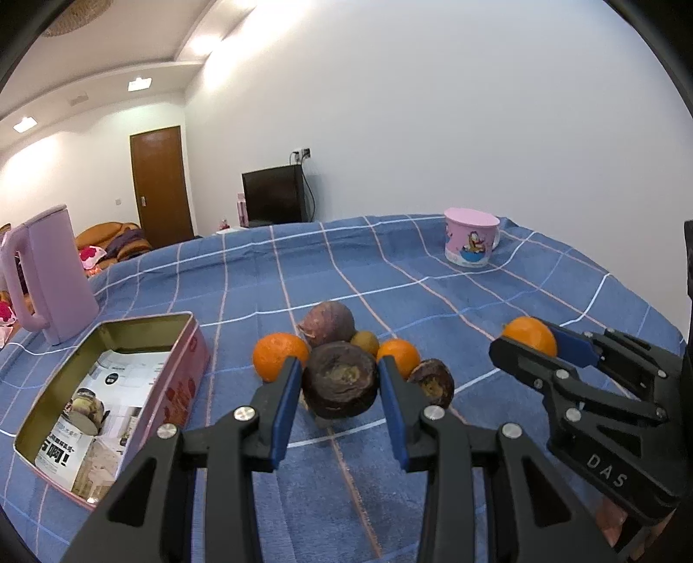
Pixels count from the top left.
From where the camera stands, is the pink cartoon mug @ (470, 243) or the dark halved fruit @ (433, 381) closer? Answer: dark halved fruit
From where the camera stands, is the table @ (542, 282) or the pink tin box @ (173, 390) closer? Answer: pink tin box
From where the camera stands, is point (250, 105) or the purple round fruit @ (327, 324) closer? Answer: purple round fruit @ (327, 324)
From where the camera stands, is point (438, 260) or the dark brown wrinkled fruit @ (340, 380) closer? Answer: dark brown wrinkled fruit @ (340, 380)
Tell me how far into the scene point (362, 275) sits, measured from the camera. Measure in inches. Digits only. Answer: 15.5
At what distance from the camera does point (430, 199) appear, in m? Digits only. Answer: 1.135
